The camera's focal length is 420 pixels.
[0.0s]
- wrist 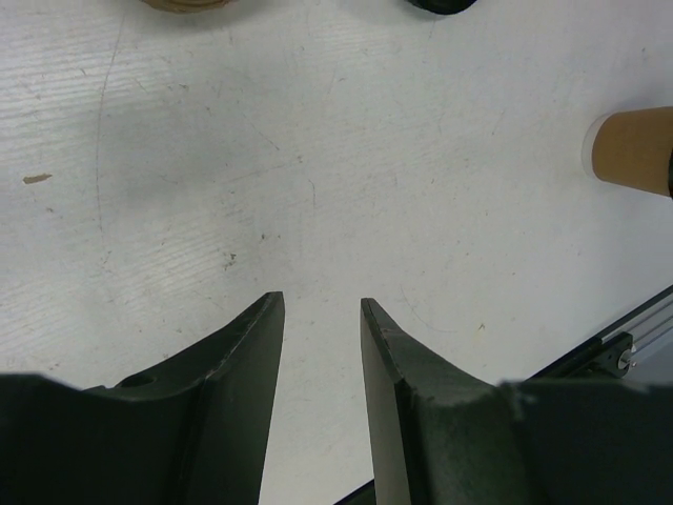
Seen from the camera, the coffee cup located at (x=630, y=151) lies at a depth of 36.0 centimetres.
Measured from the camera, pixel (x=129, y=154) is 22.7 centimetres away.
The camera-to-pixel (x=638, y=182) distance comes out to 36.5 centimetres.
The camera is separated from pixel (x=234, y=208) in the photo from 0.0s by 26.3 centimetres.
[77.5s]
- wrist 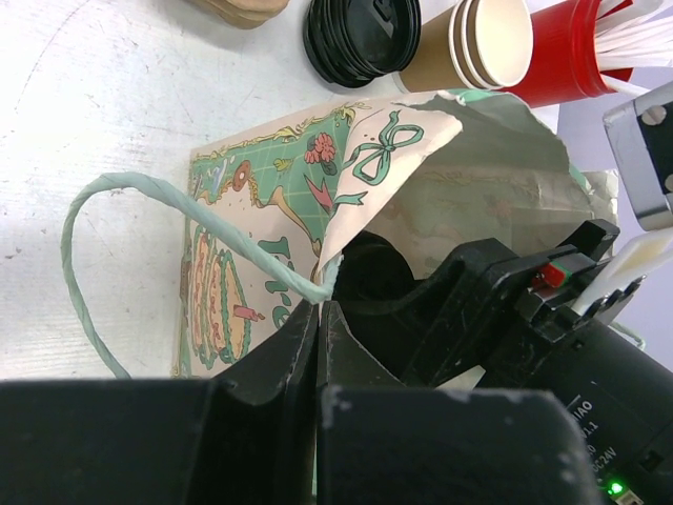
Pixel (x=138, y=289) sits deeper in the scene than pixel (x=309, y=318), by 20.3 centimetres.
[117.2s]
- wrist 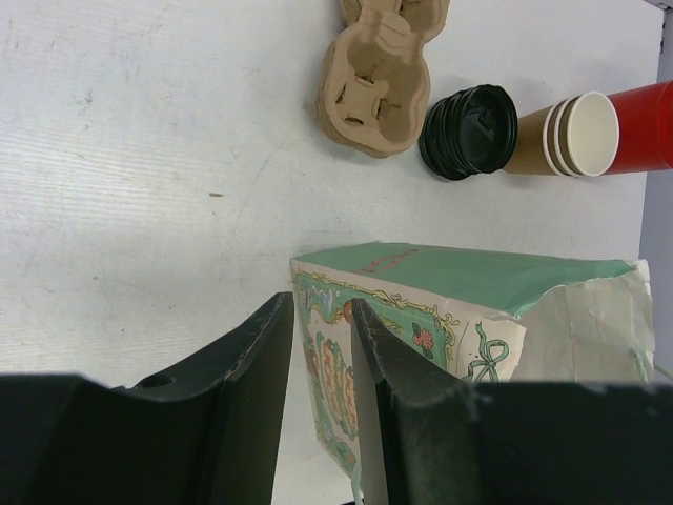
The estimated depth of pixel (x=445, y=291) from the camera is 23.5 centimetres.
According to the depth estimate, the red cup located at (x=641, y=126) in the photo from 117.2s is 47.4 centimetres from the camera.
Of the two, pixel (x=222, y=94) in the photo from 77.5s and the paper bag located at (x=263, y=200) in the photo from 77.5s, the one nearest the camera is the paper bag located at (x=263, y=200) in the photo from 77.5s.
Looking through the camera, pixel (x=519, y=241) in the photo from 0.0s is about 39.9 centimetres away.
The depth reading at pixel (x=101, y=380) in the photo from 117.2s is 35.4 centimetres.
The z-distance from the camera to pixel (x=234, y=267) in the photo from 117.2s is 39.7 centimetres.
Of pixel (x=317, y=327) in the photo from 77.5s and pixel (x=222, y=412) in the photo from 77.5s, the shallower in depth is pixel (x=222, y=412) in the photo from 77.5s.
